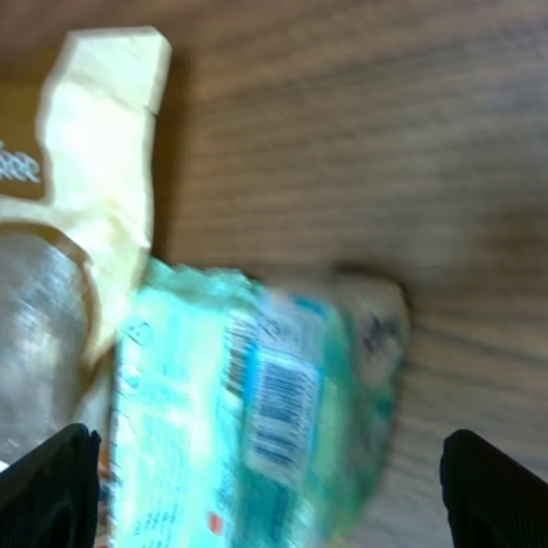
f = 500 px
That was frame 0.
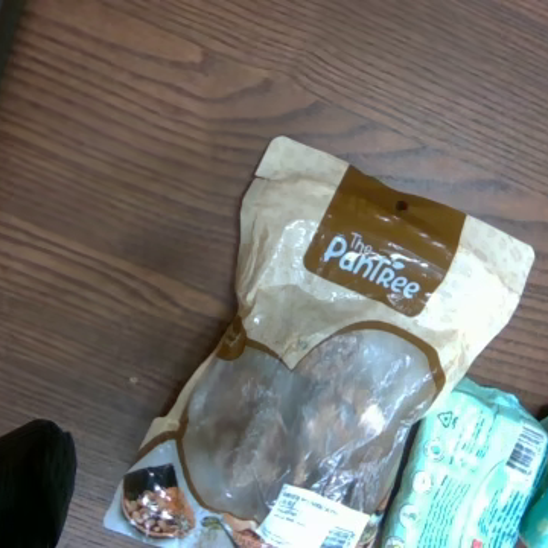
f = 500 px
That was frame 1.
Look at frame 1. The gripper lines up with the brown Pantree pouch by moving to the right.
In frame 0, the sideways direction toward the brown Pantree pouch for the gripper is left.
